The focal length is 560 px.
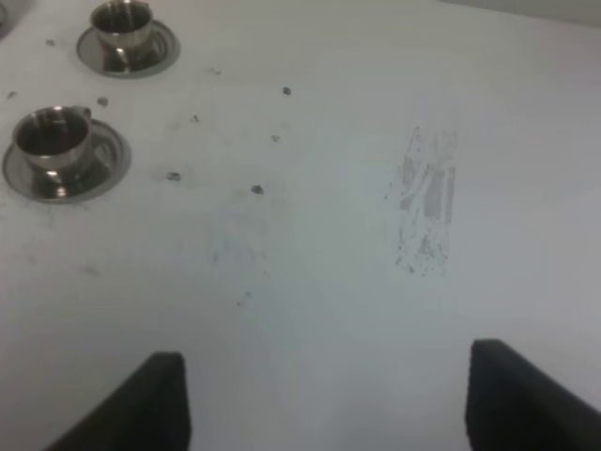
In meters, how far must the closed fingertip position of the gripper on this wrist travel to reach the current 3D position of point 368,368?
0.219

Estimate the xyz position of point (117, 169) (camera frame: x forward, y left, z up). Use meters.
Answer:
(0.420, 0.133, 0.044)

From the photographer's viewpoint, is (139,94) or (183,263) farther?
(139,94)

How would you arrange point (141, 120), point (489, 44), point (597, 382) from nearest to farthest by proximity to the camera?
point (597, 382)
point (141, 120)
point (489, 44)

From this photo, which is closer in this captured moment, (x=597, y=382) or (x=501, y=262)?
(x=597, y=382)

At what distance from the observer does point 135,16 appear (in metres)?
0.508

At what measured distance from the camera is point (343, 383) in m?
0.324

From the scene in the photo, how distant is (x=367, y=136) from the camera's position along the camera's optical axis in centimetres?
45.3

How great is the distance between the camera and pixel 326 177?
424 mm

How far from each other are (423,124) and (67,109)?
0.906 feet

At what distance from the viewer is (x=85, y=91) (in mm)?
474

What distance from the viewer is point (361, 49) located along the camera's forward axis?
1.725 feet

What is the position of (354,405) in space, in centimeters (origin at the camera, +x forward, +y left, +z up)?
(31.7, -3.1, -9.8)

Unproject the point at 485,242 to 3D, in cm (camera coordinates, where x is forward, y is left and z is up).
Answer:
(39.0, -12.9, -0.9)

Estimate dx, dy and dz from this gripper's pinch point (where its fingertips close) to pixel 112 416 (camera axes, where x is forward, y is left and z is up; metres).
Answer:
(-0.010, 0.040, -0.005)

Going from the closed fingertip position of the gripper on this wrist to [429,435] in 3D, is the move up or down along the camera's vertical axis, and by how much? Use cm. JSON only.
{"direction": "down", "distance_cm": 8.1}

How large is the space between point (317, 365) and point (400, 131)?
0.707 ft

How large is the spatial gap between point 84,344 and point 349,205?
19.7 centimetres

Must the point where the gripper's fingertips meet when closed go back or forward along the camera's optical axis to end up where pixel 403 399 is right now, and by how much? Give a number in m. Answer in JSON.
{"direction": "forward", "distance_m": 0.200}

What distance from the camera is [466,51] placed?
530 mm

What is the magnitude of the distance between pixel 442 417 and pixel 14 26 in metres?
0.495

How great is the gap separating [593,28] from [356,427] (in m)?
0.476

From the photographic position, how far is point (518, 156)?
0.444 m

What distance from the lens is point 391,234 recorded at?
392mm

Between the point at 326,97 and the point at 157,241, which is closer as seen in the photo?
the point at 157,241

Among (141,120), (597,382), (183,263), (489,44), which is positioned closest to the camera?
(597,382)

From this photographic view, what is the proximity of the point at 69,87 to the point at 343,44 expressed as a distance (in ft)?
0.803
